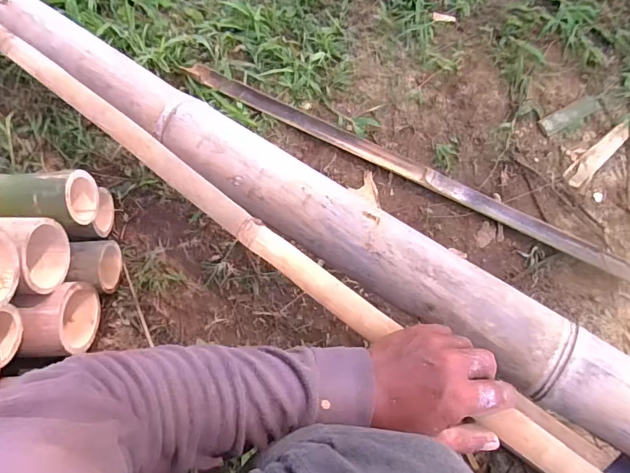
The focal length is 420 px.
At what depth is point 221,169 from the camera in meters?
0.545

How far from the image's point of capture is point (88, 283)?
1.936ft

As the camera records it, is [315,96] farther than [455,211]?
Yes

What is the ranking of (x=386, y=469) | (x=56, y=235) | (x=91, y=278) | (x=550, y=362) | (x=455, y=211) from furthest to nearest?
1. (x=455, y=211)
2. (x=91, y=278)
3. (x=56, y=235)
4. (x=550, y=362)
5. (x=386, y=469)

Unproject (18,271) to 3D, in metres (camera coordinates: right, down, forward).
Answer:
(-0.312, 0.037, 0.465)

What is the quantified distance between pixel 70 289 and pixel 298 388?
36.5 centimetres

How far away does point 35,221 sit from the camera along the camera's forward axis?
501 millimetres

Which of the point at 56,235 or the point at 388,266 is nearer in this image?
the point at 388,266

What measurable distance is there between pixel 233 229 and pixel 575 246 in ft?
1.870

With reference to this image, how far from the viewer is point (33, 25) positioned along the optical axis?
0.659 meters

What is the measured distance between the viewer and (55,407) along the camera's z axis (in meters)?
0.218

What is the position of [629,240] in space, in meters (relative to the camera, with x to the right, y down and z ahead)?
(0.541, 0.008, 0.704)

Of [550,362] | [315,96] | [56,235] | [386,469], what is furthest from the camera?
[315,96]

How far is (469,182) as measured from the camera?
741 mm

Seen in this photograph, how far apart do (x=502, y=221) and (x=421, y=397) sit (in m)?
0.480

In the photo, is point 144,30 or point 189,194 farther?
point 144,30

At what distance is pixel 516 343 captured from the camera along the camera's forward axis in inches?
16.85

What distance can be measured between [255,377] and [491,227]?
1.760ft

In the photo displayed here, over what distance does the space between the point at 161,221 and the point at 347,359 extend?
1.555ft

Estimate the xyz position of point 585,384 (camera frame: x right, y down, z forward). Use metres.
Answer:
(0.266, 0.145, 0.405)

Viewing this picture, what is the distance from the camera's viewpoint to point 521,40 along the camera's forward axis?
0.851 meters

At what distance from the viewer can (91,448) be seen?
0.207m

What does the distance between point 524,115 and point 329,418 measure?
714 millimetres
